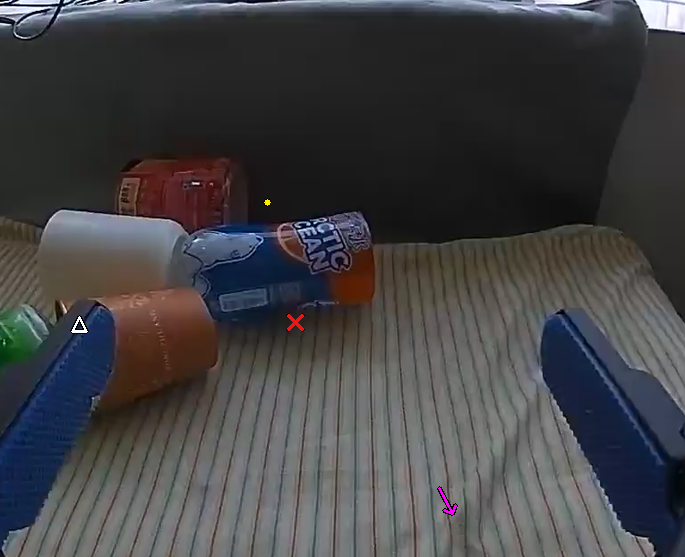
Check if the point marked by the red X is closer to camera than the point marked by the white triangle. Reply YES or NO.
NO

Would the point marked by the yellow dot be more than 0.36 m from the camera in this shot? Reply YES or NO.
YES

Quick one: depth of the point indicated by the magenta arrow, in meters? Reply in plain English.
Estimated at 0.245 m.

